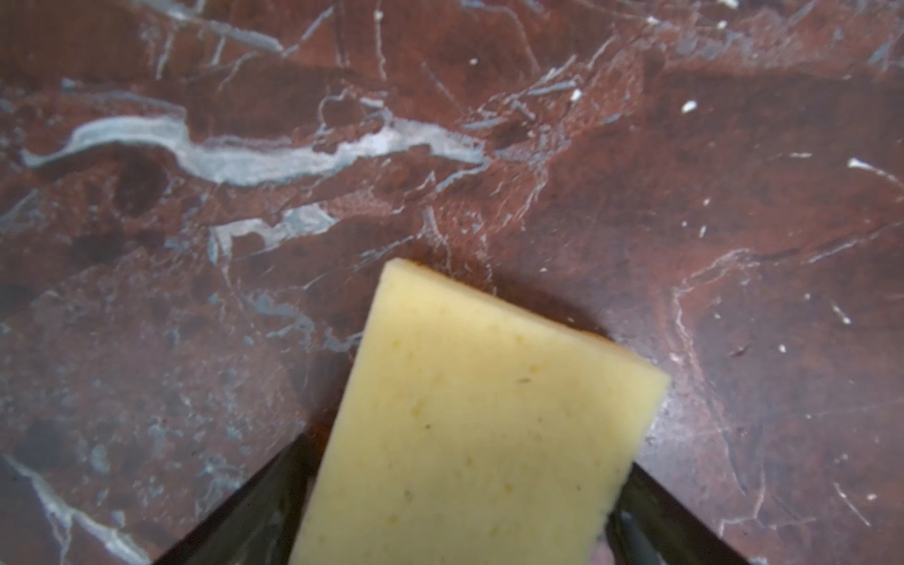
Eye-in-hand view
Prompt: Up or down from the gripper's aim in the wrist cam: how far to the orange underside near (470, 415)?
Response: 1.2 inches up relative to the gripper axis.

Prompt: The orange underside near (470, 415) sideways from the fingers: how far?
Response: 0.2 inches to the right, approximately.

